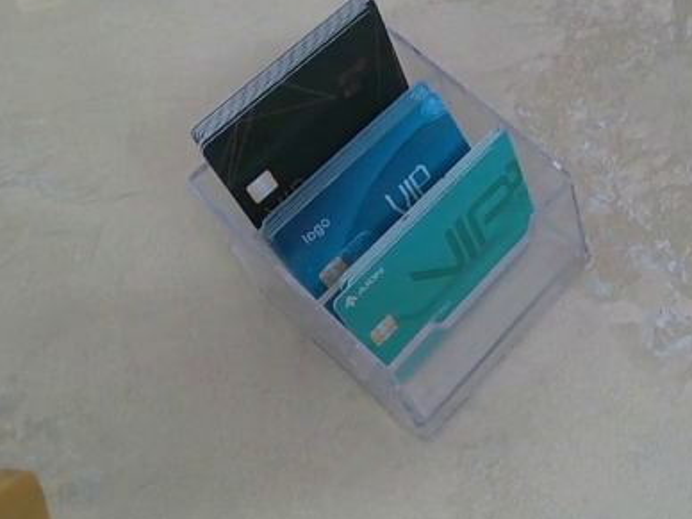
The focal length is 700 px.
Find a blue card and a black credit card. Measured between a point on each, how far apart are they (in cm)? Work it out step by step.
Blue card: at (378, 175), depth ~ 25.9 cm
Black credit card: at (316, 98), depth ~ 26.2 cm
Offset across the image ~ 3.7 cm
Depth offset = 26.2 - 25.9 = 0.3 cm
Distance = sqrt(offset across the image**2 + depth offset**2) = sqrt(3.7**2 + 0.3**2) = 3.7 cm
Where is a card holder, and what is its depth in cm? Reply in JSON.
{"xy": [446, 359], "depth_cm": 26.8}
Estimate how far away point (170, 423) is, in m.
0.277
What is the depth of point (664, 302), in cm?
28.2
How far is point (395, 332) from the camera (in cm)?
25.7
